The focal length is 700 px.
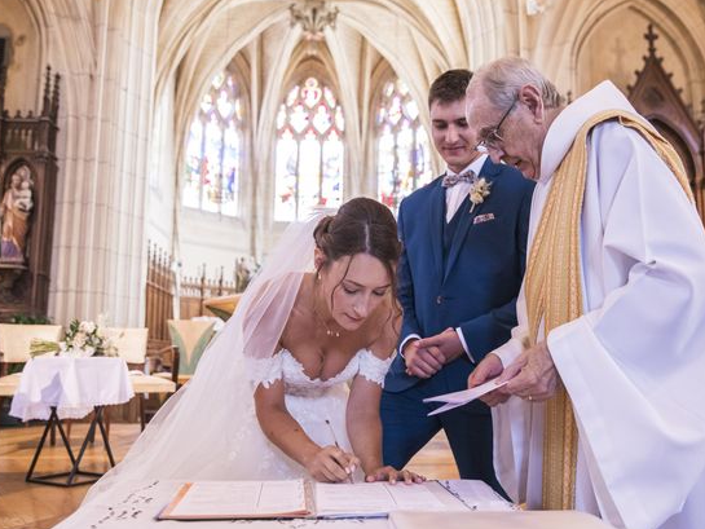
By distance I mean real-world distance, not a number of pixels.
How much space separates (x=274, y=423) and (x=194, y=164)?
60.4 ft

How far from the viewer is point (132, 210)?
1198 centimetres

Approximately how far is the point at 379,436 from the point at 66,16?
10.8 m

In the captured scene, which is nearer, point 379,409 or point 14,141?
point 379,409

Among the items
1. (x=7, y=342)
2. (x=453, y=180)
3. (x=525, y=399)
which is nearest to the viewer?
(x=525, y=399)

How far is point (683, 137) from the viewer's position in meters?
12.2

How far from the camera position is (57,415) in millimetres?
5375

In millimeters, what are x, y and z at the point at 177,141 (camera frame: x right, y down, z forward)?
(-4480, -3154, 18232)

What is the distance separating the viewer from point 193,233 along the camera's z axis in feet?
64.1

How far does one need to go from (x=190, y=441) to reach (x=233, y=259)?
18.3m

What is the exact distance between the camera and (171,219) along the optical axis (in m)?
18.3

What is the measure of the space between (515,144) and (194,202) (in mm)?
18715

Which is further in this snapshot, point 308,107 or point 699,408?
point 308,107

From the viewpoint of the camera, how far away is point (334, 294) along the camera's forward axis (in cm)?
201

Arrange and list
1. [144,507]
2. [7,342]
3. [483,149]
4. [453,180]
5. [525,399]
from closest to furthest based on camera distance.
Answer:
[144,507]
[525,399]
[483,149]
[453,180]
[7,342]

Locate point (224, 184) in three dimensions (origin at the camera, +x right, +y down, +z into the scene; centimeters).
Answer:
(-374, -234, 2070)

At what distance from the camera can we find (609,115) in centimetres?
172

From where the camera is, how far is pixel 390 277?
2.01m

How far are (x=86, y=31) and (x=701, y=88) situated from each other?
35.7 ft

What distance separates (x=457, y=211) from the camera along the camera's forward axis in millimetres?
2445

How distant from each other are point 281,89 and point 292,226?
63.5 ft

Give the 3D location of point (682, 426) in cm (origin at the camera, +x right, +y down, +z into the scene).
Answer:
(67, 33, 139)
